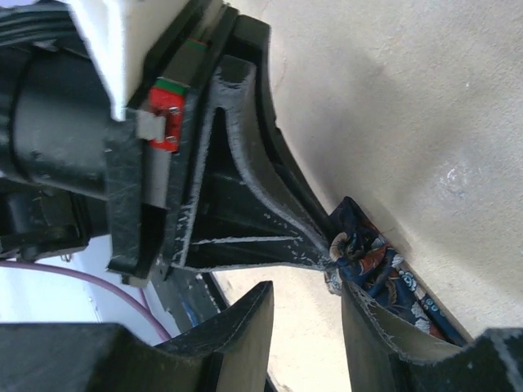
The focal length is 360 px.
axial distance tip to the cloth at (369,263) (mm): 24
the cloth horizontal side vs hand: right
